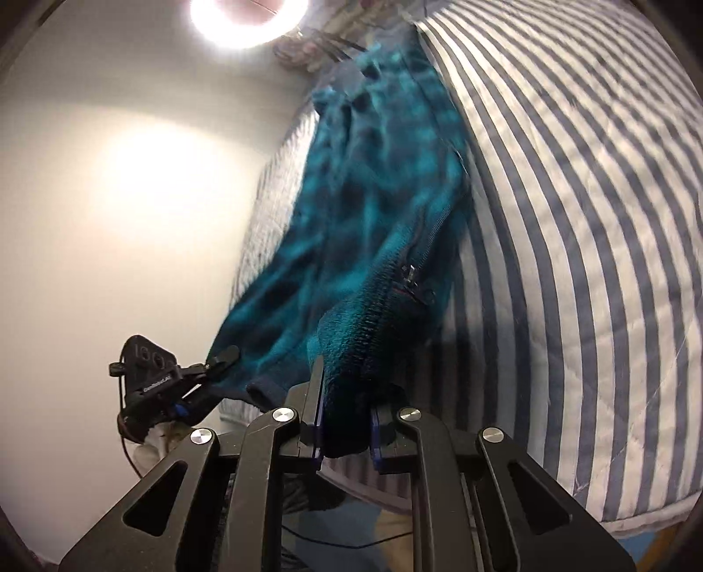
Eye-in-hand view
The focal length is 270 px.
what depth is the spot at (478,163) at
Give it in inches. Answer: 7.6 inches
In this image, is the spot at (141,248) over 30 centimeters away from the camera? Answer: yes
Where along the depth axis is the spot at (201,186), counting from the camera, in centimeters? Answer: 66.2 centimeters
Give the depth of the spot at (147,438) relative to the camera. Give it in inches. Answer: 7.1 inches
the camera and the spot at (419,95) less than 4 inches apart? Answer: no
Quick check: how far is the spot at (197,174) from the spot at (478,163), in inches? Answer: 29.4 inches
